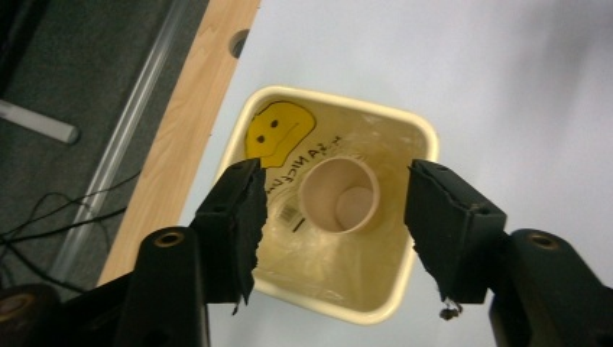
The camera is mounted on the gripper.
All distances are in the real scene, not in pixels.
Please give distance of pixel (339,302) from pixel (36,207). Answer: approx. 154.6 centimetres
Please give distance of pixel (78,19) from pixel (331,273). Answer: approx. 174.9 centimetres
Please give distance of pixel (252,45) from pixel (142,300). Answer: approx. 44.1 centimetres
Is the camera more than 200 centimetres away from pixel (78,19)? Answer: no
